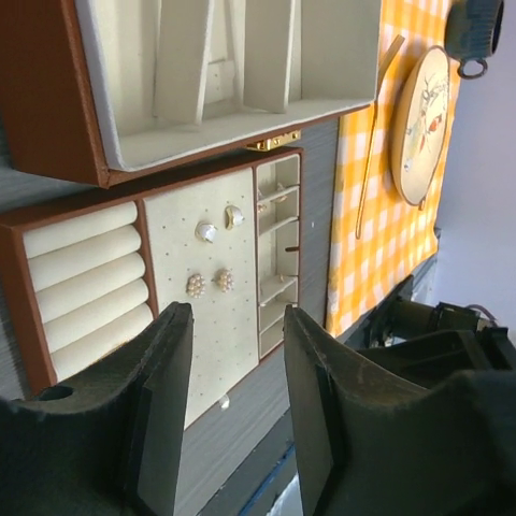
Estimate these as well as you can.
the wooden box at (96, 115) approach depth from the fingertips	3.6 cm.
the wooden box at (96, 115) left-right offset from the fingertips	4.3 cm left.
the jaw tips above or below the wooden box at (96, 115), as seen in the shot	Below.
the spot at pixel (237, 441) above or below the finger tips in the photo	Below.
